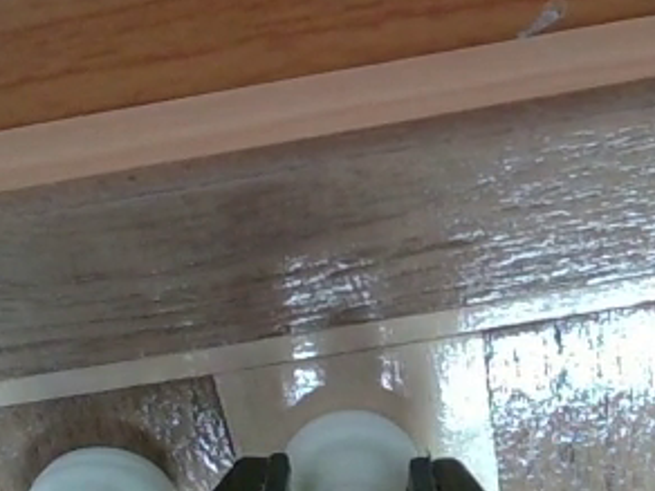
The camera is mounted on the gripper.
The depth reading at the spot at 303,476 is 99mm.
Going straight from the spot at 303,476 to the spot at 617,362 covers 37mm.
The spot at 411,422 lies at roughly 100mm from the camera.
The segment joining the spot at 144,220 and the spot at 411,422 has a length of 38mm.
